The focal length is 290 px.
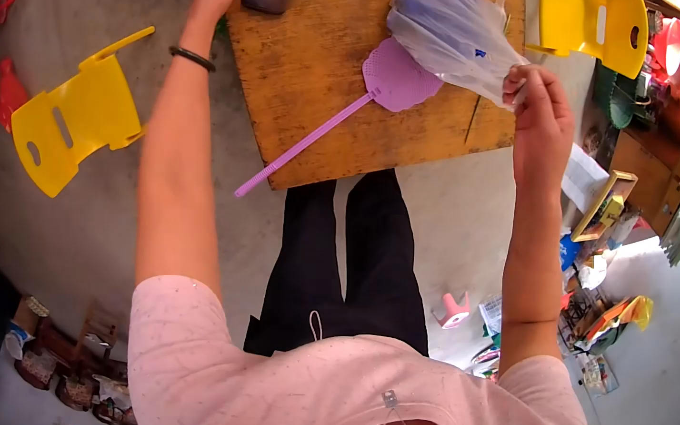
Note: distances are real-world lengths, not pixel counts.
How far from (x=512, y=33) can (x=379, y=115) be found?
0.349 meters

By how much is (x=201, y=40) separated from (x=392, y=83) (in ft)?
1.154

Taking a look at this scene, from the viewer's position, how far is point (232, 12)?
1.267 ft

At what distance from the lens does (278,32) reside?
0.425m

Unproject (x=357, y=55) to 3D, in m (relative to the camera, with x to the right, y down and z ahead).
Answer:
(0.032, -0.279, 0.470)

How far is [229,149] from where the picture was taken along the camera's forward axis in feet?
3.661

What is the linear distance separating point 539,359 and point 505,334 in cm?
10.6

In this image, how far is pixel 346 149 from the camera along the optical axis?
59.8 cm

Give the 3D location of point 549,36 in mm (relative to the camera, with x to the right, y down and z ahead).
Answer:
(720, -569, 664)

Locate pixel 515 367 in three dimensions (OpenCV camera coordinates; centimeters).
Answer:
(19.5, 18.4, 25.5)

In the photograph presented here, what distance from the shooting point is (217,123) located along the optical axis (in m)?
1.044

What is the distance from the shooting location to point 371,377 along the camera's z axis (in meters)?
0.231

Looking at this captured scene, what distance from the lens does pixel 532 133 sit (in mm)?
226

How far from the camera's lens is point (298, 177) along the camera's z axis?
62.3 cm

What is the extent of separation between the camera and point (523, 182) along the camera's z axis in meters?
0.256
